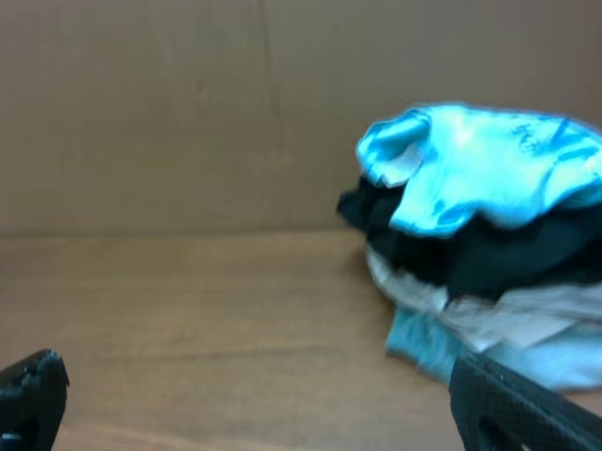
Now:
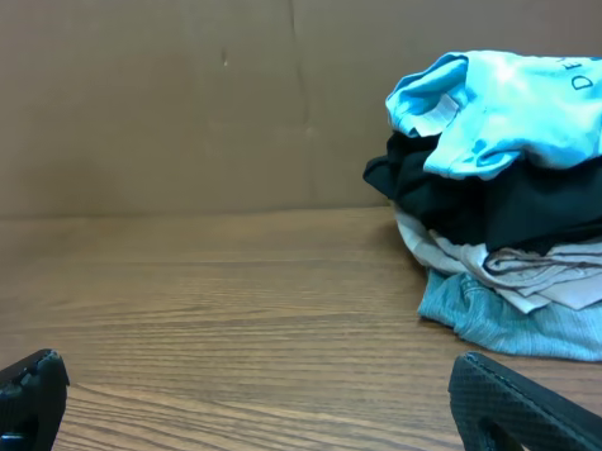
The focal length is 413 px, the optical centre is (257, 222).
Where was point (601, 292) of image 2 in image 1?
[543, 332]
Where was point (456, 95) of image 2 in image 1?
[421, 148]
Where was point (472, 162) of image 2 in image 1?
[433, 222]
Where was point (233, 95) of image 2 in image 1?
[211, 124]
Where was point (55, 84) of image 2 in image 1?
[30, 108]
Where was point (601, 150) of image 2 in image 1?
[544, 209]
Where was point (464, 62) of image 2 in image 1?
[427, 120]
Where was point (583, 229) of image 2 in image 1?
[529, 280]
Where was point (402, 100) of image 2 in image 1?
[372, 147]
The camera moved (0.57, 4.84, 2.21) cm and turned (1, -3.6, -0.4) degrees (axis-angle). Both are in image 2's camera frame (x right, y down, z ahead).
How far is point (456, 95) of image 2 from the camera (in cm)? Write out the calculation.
Match in image 1: (421, 148)
Lens distortion: small
With the camera's turn undone = (421, 148) rotated by (-1, 3.6, 0.4) degrees = (452, 155)
Disparity in y = 155 - 95 = 60 px
Pixels from centre = 155 - 222 = -67 px
Depth = (focal length * move down - pixels from centre * move ahead) / disparity = (413 * 4.84 - (-67) * 2.21) / 60 = (1998.92 - (-148.07)) / 60 = 2146.99 / 60 = 35.8 cm
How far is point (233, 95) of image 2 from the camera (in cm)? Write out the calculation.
Match in image 1: (211, 124)
Lens distortion: small
With the camera's turn undone = (211, 124) rotated by (-1, 3.6, 0.4) degrees = (238, 132)
Disparity in y = 132 - 95 = 37 px
Pixels from centre = 132 - 222 = -90 px
Depth = (focal length * move down - pixels from centre * move ahead) / disparity = (413 * 4.84 - (-90) * 2.21) / 37 = (1998.92 - (-198.9)) / 37 = 2197.82 / 37 = 59.4 cm
